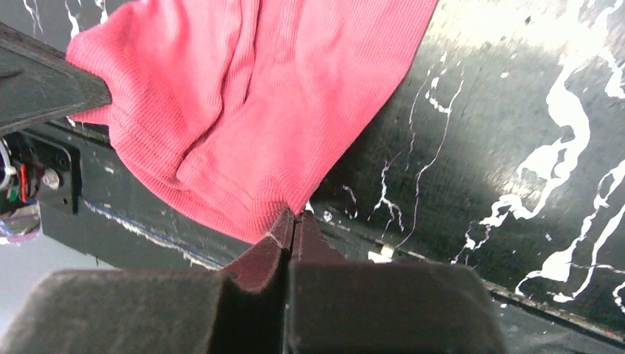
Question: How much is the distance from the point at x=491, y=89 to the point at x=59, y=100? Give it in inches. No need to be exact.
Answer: Estimated: 9 in.

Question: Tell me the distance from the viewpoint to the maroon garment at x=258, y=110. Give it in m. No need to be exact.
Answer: About 0.19 m.

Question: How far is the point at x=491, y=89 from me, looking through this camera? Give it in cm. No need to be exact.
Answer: Close to 17 cm.

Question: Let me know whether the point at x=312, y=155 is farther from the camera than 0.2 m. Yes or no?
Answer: No

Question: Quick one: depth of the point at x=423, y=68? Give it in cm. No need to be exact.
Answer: I'd say 18 cm.

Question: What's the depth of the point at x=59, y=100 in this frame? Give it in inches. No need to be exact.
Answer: The depth is 6 in.

